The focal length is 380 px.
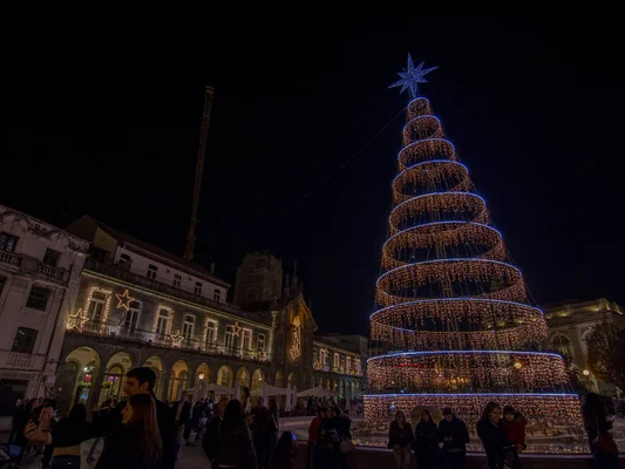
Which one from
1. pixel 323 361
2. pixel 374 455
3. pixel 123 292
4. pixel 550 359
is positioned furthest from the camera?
pixel 323 361

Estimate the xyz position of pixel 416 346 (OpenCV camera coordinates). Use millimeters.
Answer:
(5752, 6147, 20408)

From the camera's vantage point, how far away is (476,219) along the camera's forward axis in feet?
59.0

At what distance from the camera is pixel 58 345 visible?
2249 centimetres

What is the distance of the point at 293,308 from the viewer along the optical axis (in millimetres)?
44309

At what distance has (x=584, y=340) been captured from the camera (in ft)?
180

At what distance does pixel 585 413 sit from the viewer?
5.98 meters

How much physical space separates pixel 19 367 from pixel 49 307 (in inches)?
135

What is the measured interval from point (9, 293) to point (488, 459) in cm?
2402

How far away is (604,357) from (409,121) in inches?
1448

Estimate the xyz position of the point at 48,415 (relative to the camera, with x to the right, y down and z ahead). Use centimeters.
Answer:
(-426, 293, 626)

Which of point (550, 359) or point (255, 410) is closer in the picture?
point (255, 410)

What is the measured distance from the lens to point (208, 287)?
120 feet

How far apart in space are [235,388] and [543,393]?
19.9m

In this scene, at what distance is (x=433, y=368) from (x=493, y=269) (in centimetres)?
496

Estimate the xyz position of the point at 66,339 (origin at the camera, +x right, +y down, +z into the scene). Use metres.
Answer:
(-14.72, 6.30, 23.16)

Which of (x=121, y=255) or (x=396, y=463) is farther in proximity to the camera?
(x=121, y=255)

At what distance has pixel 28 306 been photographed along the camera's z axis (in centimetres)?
2164

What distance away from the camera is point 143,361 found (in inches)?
1065

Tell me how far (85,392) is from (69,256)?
9280 millimetres

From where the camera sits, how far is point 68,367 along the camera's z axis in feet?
83.5

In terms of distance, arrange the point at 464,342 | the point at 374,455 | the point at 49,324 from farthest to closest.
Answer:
1. the point at 49,324
2. the point at 464,342
3. the point at 374,455

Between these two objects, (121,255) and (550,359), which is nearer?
(550,359)
